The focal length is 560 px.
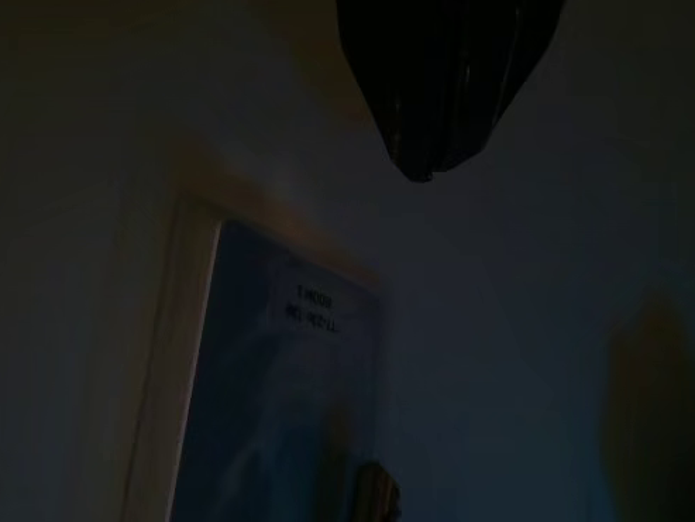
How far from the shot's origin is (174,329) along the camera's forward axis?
0.345 ft

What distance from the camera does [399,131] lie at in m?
0.087

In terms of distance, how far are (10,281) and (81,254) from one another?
0.011 metres

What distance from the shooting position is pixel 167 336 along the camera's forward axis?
104 millimetres

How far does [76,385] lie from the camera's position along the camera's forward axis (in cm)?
9.7

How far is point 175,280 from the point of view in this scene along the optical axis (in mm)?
107

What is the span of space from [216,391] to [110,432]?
19 millimetres

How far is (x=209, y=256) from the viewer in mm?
110

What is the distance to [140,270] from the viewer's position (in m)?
0.105

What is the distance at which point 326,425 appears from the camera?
0.364ft

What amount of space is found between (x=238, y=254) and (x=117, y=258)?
0.021 m

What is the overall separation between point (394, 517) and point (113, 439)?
0.172ft

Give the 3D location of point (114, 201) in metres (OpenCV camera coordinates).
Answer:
(-0.043, -0.011, 0.105)

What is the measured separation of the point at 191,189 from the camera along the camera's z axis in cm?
11.2

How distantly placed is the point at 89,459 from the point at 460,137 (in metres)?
0.081

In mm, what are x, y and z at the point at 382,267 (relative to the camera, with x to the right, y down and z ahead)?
(9, 2, 135)

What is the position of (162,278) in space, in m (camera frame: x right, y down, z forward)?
(-0.034, 0.003, 0.106)

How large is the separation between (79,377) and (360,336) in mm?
55
